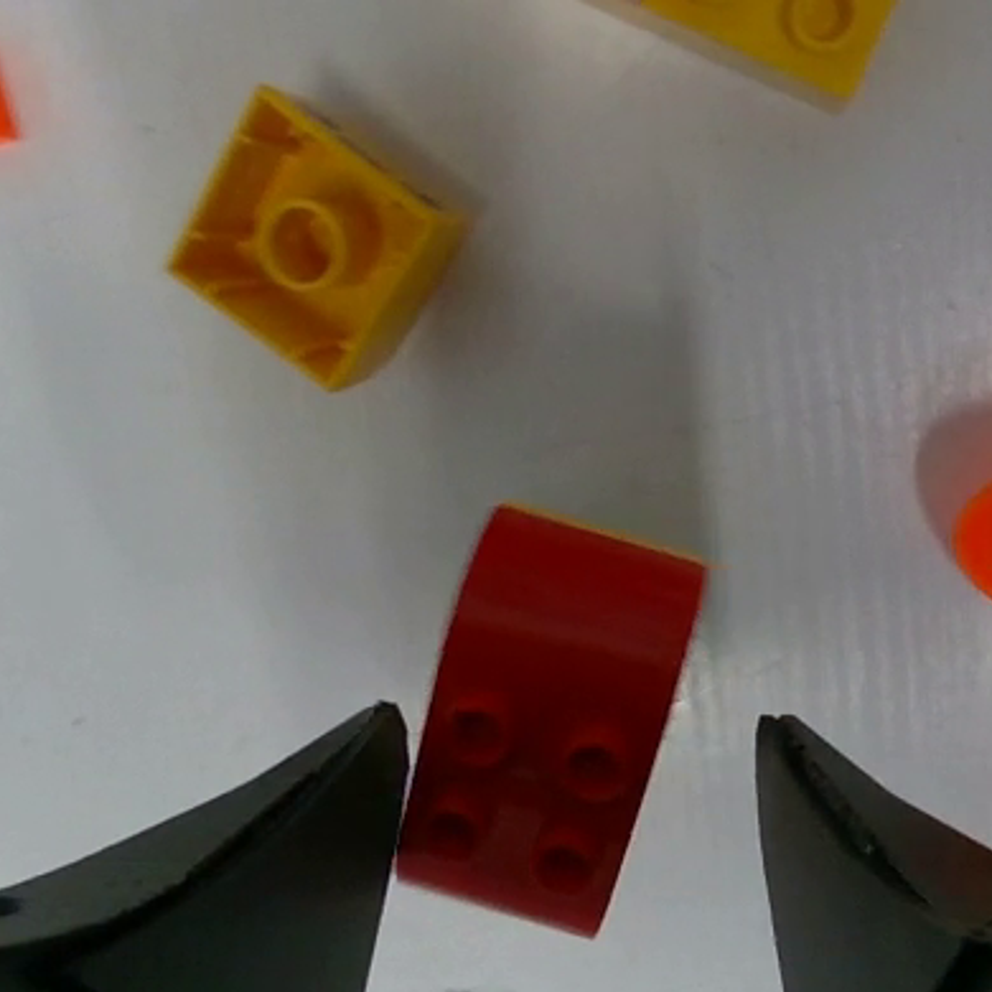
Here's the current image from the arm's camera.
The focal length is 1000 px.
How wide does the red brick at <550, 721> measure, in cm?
3.1 cm
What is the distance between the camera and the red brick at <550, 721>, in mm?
133 mm
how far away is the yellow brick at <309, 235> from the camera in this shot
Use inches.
6.1 in
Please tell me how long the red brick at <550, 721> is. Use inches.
2.2 in
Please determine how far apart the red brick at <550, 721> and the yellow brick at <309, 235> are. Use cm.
8.6 cm
